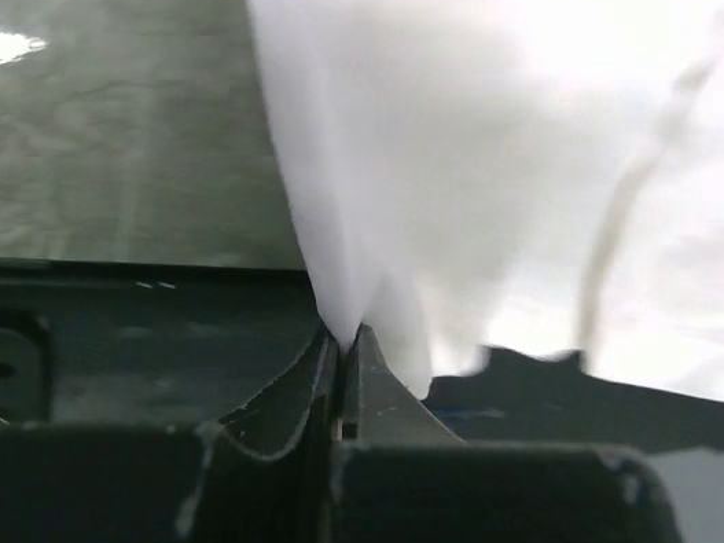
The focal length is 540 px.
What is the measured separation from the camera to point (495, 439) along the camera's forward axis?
0.108ft

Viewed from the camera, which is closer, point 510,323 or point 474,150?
point 474,150

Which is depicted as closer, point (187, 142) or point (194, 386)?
point (187, 142)

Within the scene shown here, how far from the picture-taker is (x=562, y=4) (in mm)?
161

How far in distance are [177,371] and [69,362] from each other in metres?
0.033

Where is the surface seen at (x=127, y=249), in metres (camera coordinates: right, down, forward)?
(-0.069, -0.007, 0.159)

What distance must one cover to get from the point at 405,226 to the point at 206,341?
78 millimetres

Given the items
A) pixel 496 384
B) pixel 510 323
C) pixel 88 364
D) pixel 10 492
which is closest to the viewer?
pixel 10 492

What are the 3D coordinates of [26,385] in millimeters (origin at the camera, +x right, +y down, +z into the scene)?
(-102, 35, 164)

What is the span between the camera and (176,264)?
16.7 cm

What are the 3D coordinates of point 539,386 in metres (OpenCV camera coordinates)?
(0.085, 0.055, 0.257)

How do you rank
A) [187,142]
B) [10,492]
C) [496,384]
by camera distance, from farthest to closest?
[496,384], [187,142], [10,492]

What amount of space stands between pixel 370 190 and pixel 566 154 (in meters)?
0.073

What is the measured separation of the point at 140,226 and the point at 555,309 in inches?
6.38

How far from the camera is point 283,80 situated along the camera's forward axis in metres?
0.148

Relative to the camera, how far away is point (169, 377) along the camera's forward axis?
0.185 meters

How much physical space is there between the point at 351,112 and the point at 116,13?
0.066 metres

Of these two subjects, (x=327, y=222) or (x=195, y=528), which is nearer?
(x=195, y=528)

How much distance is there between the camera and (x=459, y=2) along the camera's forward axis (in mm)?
150

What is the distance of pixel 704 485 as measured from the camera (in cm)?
39.3

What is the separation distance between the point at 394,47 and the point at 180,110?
0.204 feet

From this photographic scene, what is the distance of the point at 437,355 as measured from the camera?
21.0cm

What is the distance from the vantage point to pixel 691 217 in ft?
0.722
